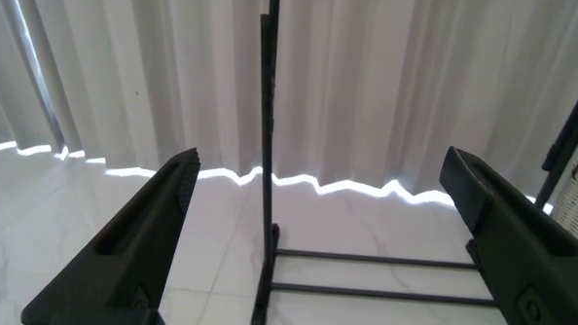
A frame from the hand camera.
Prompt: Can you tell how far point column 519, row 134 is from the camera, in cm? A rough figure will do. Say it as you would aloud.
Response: One hundred twenty-eight centimetres.

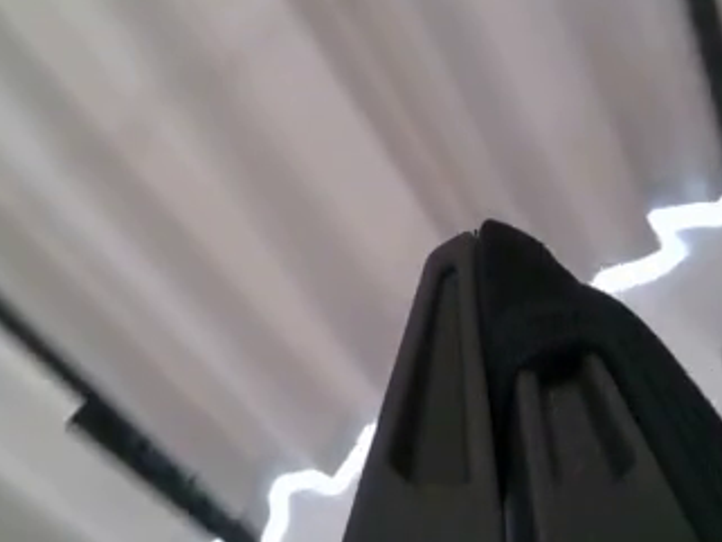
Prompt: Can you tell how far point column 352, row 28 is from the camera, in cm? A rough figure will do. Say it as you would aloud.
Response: One hundred seventeen centimetres.

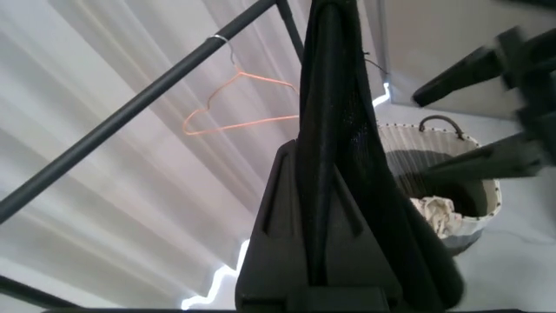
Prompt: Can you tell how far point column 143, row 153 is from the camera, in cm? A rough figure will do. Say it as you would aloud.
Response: One hundred five centimetres.

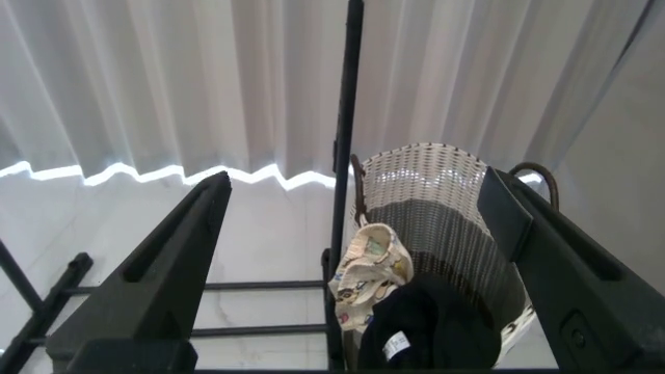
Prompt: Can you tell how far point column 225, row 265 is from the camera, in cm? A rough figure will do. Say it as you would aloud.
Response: One hundred four centimetres.

